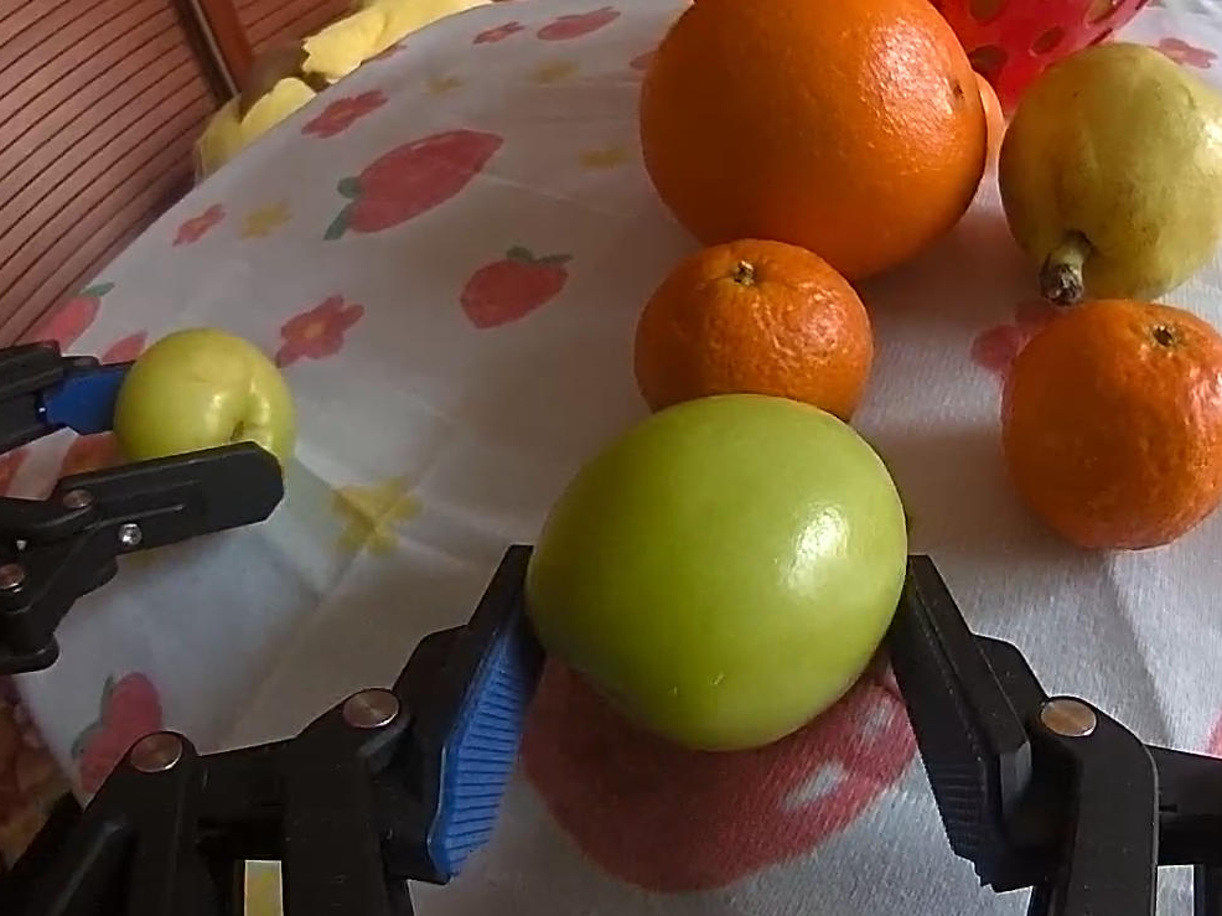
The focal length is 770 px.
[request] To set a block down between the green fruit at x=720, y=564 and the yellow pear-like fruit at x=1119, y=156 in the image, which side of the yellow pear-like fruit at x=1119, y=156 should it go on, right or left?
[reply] Left.
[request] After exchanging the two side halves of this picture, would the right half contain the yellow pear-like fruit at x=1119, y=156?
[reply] No.
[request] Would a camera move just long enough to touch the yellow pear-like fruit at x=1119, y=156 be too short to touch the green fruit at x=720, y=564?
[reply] No.
